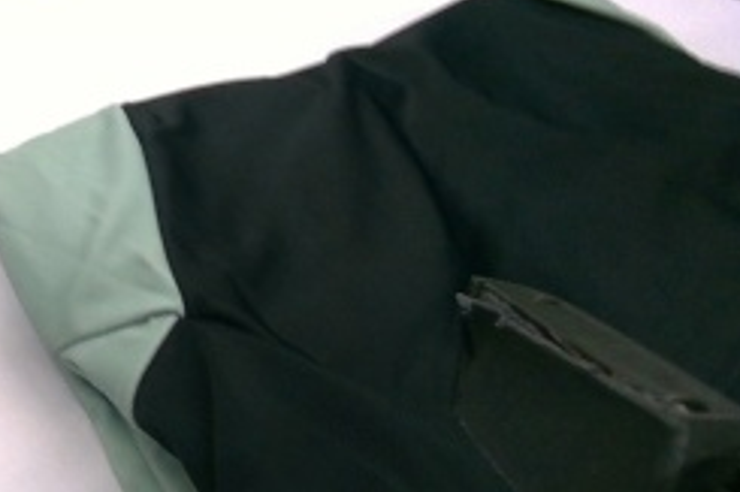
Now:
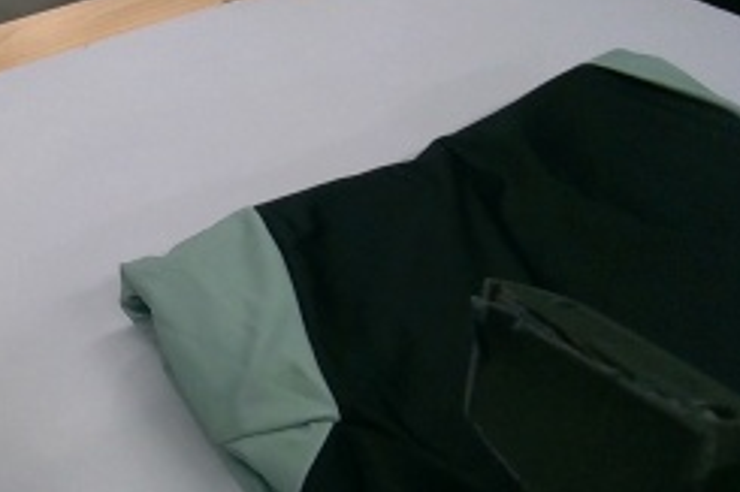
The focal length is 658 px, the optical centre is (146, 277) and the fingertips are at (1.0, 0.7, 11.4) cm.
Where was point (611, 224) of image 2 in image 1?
[518, 132]
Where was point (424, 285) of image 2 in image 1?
[304, 183]
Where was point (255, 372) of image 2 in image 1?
[93, 266]
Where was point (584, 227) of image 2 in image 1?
[488, 133]
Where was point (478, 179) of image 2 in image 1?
[374, 84]
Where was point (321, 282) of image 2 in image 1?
[184, 177]
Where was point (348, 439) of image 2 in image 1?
[194, 335]
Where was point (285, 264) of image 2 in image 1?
[143, 155]
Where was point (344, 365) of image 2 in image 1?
[197, 258]
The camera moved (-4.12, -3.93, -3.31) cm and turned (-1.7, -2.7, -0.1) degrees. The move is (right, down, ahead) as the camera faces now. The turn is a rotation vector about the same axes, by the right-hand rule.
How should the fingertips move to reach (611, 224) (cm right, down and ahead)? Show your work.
Match in image 1: (518, 132)
Lens distortion: small
With the camera's turn undone = (518, 132) rotated by (1.7, 2.7, 0.1) degrees = (563, 108)
Parallax in y = 108 − 224 = -116 px
Pixels from centre = 108 − 277 = -169 px
Depth = (focal length × move down − pixels from centre × move ahead) ÷ parallax = (658 × (-3.93) − (-169) × (-3.31)) ÷ (-116) = (-2585.94 − 559.39) ÷ (-116) = -3145.33 ÷ (-116) = 27.1 cm
Right of the camera ≈ 19.4 cm
Down from the camera ≈ -2.2 cm
From the fingertips = (right, down, depth) − fingertips = (19.4, -2.2, 27.1) − (1.0, 0.7, 11.4) = (18.4, -2.9, 15.7) cm
Between the fingers? no
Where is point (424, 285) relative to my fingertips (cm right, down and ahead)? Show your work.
Match in image 1: (304, 183)
Lens distortion: small
With the camera's turn undone = (304, 183) rotated by (1.7, 2.7, 0.1) degrees = (338, 162)
Parallax in y = 162 − 285 = -123 px
Pixels from centre = 162 − 277 = -115 px
Depth = (focal length × move down − pixels from centre × move ahead) ÷ parallax = (658 × (-3.93) − (-115) × (-3.31)) ÷ (-123) = (-2585.94 − 380.65) ÷ (-123) = -2966.59 ÷ (-123) = 24.1 cm
Right of the camera = (x − centre x) × depth ÷ focal length = (424 − 146) × 24.1 ÷ 658 = 10.2 cm
Down from the camera = (y − centre y) × depth ÷ focal length = (285 − 277) × 24.1 ÷ 658 = 0.3 cm
From the fingertips = (right, down, depth) − fingertips = (10.2, 0.3, 24.1) − (1.0, 0.7, 11.4) = (9.2, -0.4, 12.7) cm
Between the fingers? no
